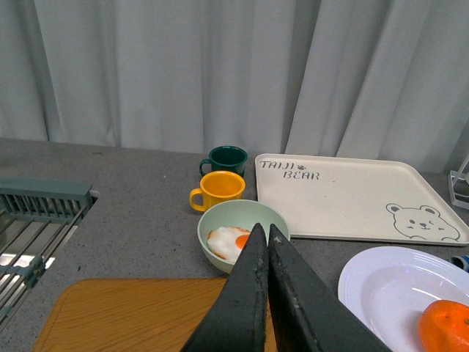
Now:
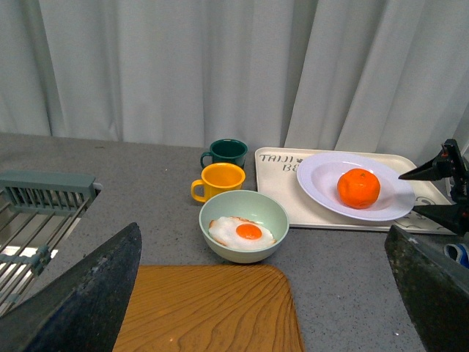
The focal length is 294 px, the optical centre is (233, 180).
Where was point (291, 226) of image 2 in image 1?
[292, 237]
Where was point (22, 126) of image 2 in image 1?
[18, 131]
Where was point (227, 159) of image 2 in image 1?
[227, 167]
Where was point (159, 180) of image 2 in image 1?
[157, 187]
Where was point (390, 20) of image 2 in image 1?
[393, 26]
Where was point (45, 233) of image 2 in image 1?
[42, 240]
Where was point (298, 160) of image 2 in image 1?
[299, 167]
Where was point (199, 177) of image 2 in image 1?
[198, 186]
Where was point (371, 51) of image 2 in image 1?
[373, 57]
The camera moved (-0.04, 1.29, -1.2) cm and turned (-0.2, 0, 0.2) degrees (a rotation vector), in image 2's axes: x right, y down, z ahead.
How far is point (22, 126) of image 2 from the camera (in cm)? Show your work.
In image 1: (18, 131)
Lens distortion: small
Without the rotation = (18, 131) rotated by (0.2, 0, -0.2) degrees = (18, 131)
Disparity in y = 131 - 126 = 5 px, too small to triangulate
Estimated depth: about 72.8 cm
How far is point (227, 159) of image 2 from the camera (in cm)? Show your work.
In image 1: (227, 167)
Lens distortion: small
Without the rotation = (227, 167) rotated by (0.2, 0, -0.2) degrees = (227, 166)
Disparity in y = 166 - 159 = 7 px, too small to triangulate
Estimated depth: about 56.1 cm
